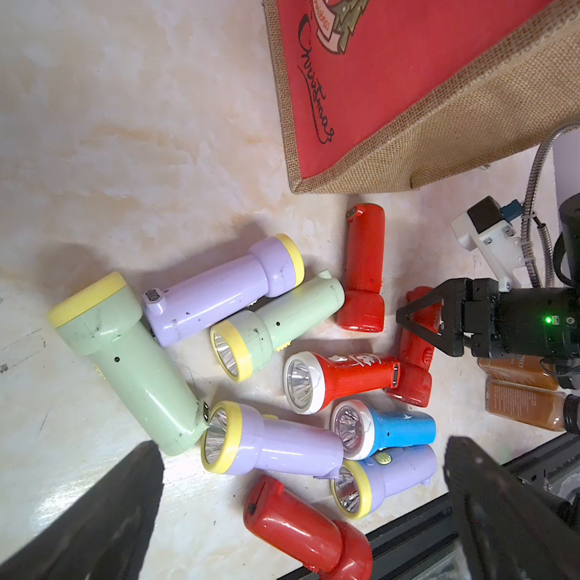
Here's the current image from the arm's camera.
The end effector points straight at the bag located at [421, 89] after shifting 7.4 centimeters to the right and 9.6 centimeters up.
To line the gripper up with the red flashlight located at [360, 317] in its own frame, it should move 5.6 centimeters to the right and 7.8 centimeters down.
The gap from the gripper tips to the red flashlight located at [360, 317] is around 21.5 centimeters.
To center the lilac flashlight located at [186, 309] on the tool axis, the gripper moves 7.9 centimeters to the left and 3.0 centimeters down.
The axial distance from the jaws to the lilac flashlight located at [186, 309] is 12.8 centimeters.
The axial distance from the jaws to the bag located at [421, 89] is 16.4 centimeters.
